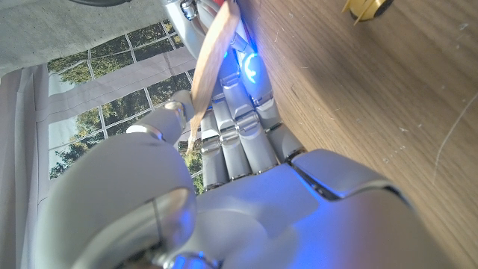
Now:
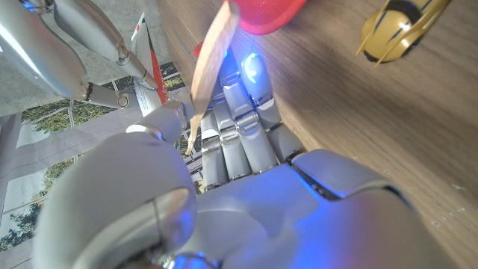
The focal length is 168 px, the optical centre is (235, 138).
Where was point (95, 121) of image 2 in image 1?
[113, 75]
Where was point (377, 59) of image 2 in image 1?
[357, 17]
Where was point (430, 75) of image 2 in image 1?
[396, 34]
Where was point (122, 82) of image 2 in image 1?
[135, 35]
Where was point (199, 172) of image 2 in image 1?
hidden
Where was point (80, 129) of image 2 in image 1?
[100, 82]
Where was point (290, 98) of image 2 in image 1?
[291, 54]
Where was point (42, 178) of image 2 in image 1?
[74, 123]
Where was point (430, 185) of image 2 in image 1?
[386, 129]
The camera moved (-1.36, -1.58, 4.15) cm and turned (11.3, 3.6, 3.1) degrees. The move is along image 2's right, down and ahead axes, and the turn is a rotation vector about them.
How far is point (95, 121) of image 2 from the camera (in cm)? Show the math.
In image 1: (113, 75)
Lens distortion: small
Corrected for the turn = (113, 75) rotated by (-11.3, -3.6, -3.1) degrees = (100, 115)
Parallax in y = 115 - 121 = -6 px, too small to triangulate
Estimated depth ~ 73.3 cm
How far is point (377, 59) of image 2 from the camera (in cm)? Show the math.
In image 1: (357, 17)
Lens distortion: small, but non-square pixels can throw off triangulation
Estimated depth ~ 11.9 cm
